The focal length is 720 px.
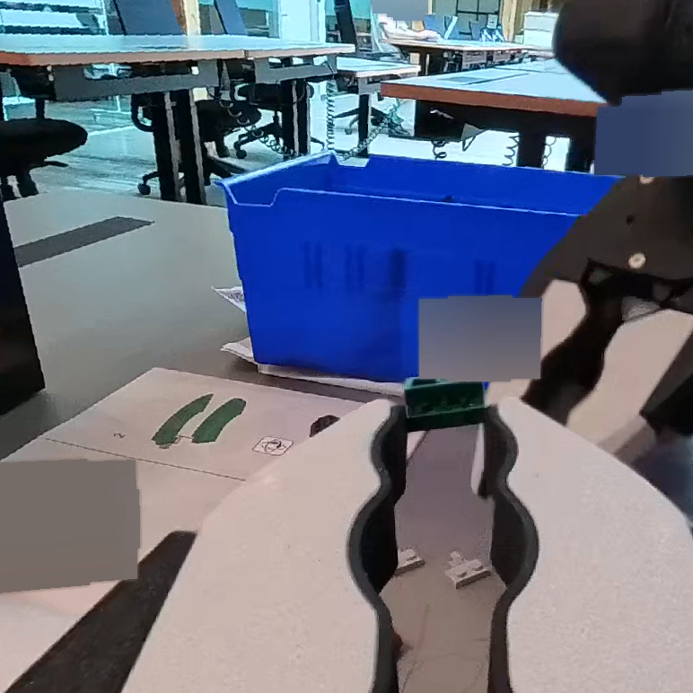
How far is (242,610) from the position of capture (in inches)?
3.19

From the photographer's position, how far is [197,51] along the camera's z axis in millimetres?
2991

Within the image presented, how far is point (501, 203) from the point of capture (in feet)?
1.79

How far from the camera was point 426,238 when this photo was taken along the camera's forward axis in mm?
382

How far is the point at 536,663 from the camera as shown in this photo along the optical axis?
0.07 meters
